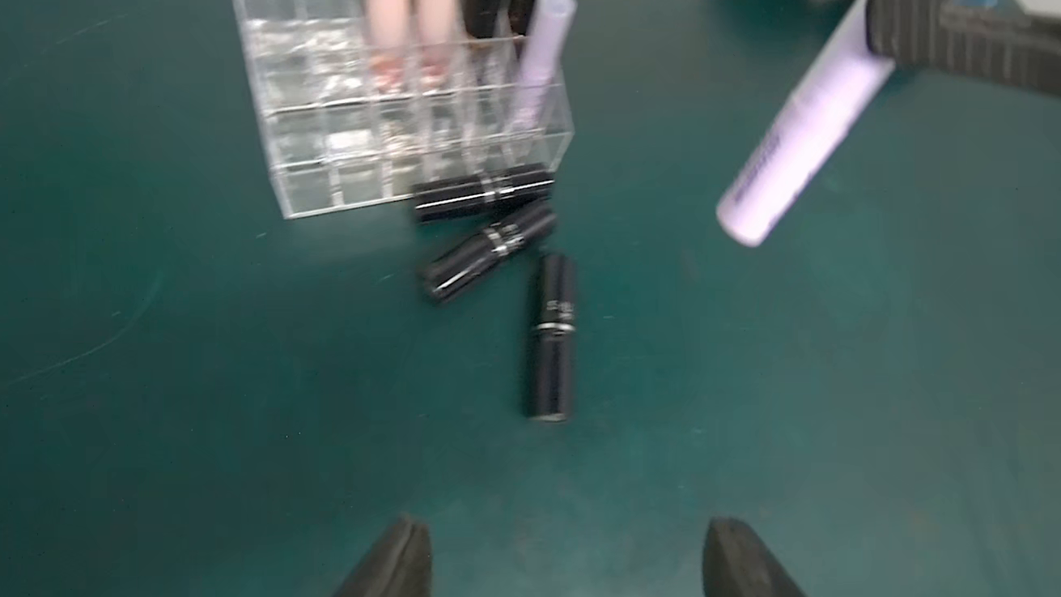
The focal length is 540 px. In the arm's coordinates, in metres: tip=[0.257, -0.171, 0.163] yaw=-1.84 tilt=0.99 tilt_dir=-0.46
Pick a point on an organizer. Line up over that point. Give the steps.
Organizer: at (396, 94)
Spot straight below the gripper: (467, 554)
Gap right in the image: about -0.055 m
Gap up in the image: about 0.200 m
Image right, in the arm's axes = (cos(yaw), sin(yaw)) = (cos(-1.84), sin(-1.84)) = (-0.266, -0.964)
Image up, in the arm's axes = (-sin(yaw), cos(yaw)) = (0.964, -0.266)
Move = gap right * image right + gap up * image up = -0.055 * (-0.266, -0.964) + 0.200 * (0.964, -0.266) = (0.207, 0.000) m
Goal = tip + move = (0.257, -0.171) + (0.207, 0.000) = (0.464, -0.171) m
Length of the move = sqrt(0.207^2 + 0.000^2) = 0.207 m
Lined up to begin with (within 0.02 m)? 0.207 >= 0.02, so no
